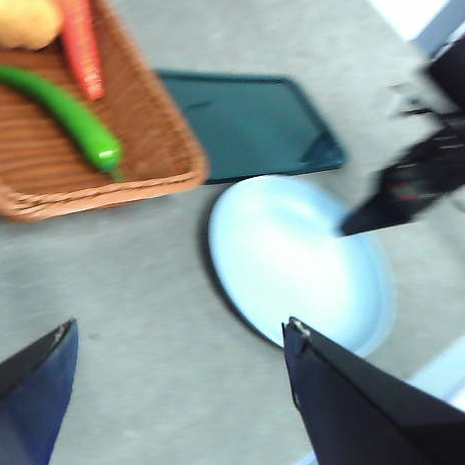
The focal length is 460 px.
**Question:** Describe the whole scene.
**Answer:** A brown basket at the top left holds a green pepper-shaped item, a red one and part of a yellowish-tan one. Next to it on the grey surface are a dark teal rectangular object and a round light blue plate. Dark gripper fingers reach in from the bottom, and a blurry black mechanical-looking object is at the right.

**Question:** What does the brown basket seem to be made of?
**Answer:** Woven wicker or a similar material

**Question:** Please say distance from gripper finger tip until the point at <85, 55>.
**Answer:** Looks like 38.9 centimeters.

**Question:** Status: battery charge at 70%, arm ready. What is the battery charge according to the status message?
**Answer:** 70%

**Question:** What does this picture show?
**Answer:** It shows a grey surface with a brown basket of what look like vegetables, a dark rectangular tray-like object and a light blue plate, with dark gripper fingers at the bottom edge.

